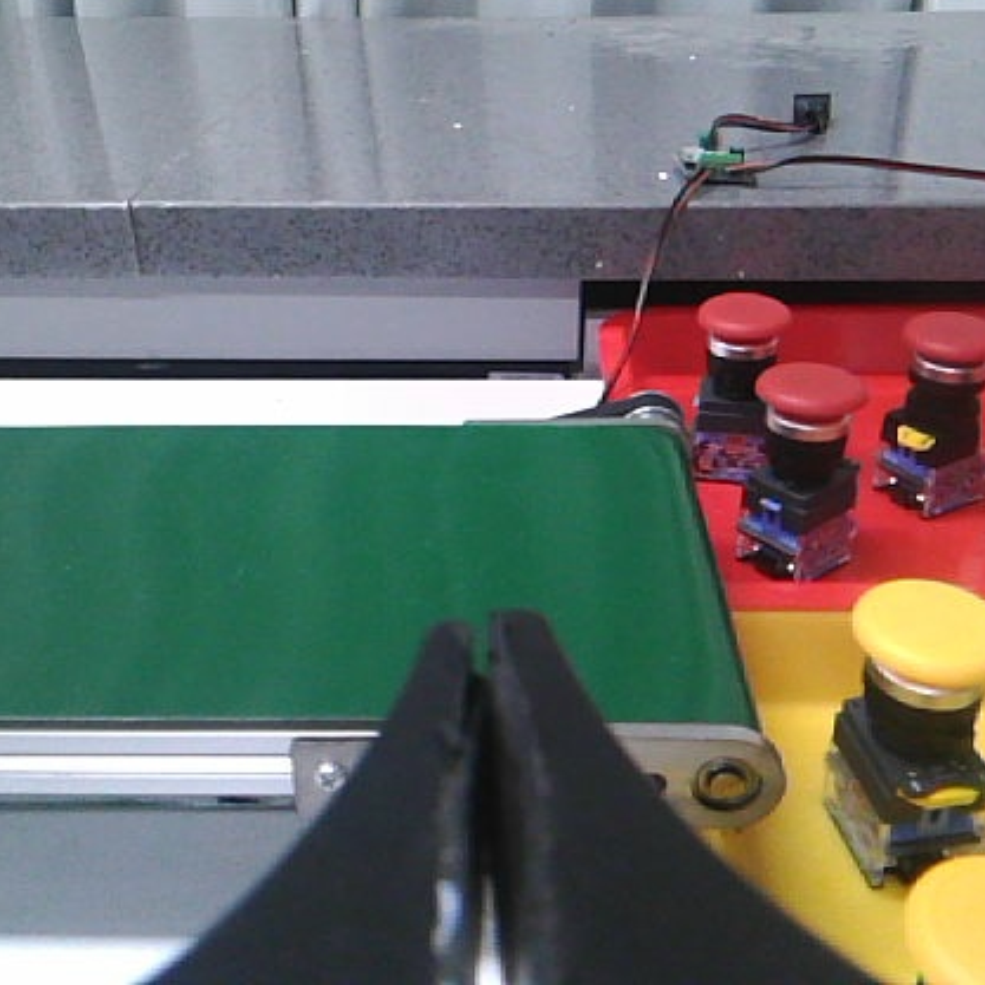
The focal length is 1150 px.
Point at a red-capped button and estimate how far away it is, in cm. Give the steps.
Location: (804, 393)
Edge pixels: (756, 386), (866, 400)
Size in the image = √((866 − 756)² + (400 − 386)²) = 111 px
Real size ≈ 3.7 cm
Depth = focal length × real size / size in the image = 1150 × 3.7 / 111 = 38.3 cm
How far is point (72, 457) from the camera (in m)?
0.388
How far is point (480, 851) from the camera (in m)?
0.084
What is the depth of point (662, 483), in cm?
36.7
